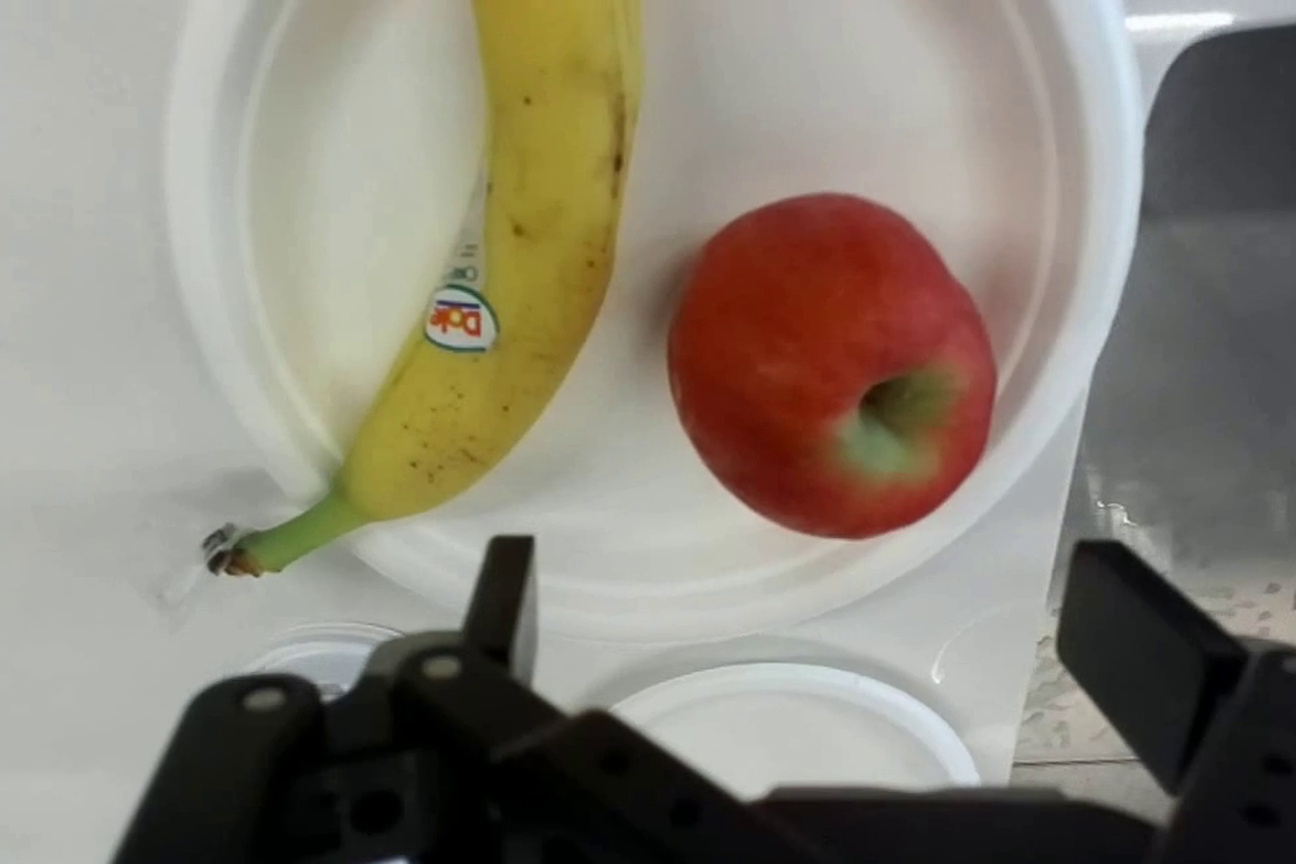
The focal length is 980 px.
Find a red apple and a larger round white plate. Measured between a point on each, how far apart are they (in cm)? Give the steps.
Red apple: pixel (821, 361), depth ≈ 19.3 cm
Larger round white plate: pixel (354, 269), depth ≈ 24.2 cm
Gap in the image plane ≈ 10.9 cm
Depth gap = 24.2 − 19.3 = 4.9 cm
Total distance = √(gap in the image plane² + depth gap²) = √(10.9² + 4.9²) = 12.0 cm
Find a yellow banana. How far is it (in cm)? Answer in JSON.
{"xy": [541, 269], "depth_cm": 21.5}
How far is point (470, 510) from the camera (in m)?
0.28
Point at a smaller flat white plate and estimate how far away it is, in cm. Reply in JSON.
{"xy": [794, 727], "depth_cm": 31.9}
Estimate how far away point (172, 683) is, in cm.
31.6
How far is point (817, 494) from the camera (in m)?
0.21
